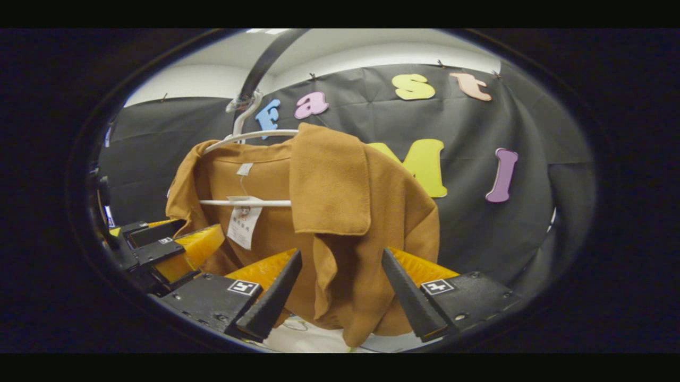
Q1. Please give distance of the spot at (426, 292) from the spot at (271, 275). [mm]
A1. Around 97 millimetres, point to point.

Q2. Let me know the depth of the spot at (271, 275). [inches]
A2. Roughly 3.6 inches from the viewpoint.

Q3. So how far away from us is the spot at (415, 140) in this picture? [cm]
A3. Somewhere near 48.2 centimetres.

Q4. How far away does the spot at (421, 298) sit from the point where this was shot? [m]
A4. Estimated at 0.060 metres.

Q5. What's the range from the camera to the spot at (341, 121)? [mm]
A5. Its depth is about 580 millimetres.

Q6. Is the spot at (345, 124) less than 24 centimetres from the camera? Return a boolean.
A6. False

